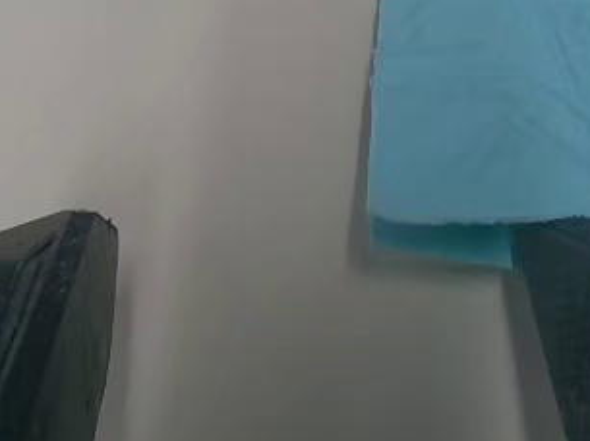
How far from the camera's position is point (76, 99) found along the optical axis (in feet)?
0.420

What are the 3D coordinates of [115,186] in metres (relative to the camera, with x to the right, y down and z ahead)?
(-0.029, -0.005, 0.120)

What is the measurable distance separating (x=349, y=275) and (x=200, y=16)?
5.5 centimetres

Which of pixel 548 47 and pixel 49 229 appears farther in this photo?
pixel 548 47

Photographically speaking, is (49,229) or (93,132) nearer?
(49,229)

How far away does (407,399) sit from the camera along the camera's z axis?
0.323 ft

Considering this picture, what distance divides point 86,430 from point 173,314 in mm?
30

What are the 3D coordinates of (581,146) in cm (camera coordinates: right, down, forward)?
(3.9, -1.0, 10.5)

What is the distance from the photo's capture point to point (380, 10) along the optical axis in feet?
0.401

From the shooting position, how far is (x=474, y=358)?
99 mm

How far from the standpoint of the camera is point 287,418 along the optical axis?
0.100 m

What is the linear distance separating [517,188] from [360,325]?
1.09 inches

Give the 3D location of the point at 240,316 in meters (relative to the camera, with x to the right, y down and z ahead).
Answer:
(-0.008, 0.013, 0.107)

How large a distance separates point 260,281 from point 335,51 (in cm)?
4.0

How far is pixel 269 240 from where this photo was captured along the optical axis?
0.111m

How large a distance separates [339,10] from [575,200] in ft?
0.164

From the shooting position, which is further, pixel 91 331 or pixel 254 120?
pixel 254 120

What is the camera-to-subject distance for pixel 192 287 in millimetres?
110

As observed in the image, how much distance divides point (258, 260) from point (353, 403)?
0.024 meters

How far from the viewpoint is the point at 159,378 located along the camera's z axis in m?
0.105

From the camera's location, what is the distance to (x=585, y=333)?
80 millimetres
